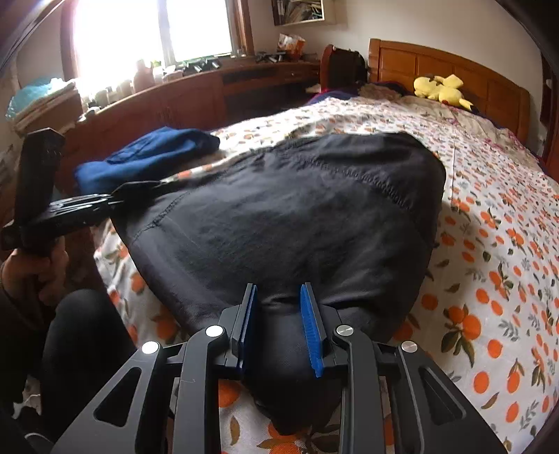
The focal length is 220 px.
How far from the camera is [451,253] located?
8.07 inches

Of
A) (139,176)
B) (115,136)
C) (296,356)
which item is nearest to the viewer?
(296,356)

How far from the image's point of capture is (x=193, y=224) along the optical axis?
0.167 metres

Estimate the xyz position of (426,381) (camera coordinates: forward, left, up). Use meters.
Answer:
(0.047, -0.050, -0.049)

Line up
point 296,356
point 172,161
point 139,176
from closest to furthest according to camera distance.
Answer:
point 296,356, point 139,176, point 172,161

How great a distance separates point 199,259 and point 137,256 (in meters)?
0.064

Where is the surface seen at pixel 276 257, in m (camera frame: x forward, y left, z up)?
(0.141, 0.002, -0.014)

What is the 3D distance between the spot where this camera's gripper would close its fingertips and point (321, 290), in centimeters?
2.5

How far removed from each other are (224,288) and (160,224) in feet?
0.315

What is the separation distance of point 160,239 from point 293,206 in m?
0.114

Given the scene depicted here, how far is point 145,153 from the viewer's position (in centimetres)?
41.9

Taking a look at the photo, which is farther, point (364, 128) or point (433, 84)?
point (433, 84)

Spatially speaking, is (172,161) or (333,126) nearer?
(172,161)

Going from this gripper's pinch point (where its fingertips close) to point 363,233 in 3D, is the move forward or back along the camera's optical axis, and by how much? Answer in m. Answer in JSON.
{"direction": "forward", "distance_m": 0.020}

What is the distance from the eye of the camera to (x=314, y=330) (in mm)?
78

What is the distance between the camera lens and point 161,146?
1.408 ft

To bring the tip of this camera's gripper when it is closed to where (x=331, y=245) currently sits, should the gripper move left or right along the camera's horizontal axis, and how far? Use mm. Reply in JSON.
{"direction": "right", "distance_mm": 34}

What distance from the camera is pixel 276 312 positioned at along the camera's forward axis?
0.387ft

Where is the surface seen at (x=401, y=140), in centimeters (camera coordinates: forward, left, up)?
(22.6, -15.7, 12.6)

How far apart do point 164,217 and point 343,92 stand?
4.363 ft

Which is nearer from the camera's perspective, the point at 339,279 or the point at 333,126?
the point at 339,279

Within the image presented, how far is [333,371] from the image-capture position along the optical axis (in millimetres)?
62

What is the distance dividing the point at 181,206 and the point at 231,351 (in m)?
0.154

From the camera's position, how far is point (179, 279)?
0.435ft

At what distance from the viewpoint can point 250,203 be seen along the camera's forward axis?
177 millimetres

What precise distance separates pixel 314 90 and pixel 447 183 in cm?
145.4

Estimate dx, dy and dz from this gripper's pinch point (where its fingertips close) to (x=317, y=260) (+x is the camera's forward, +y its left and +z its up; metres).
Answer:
(0.009, -0.023, 0.021)
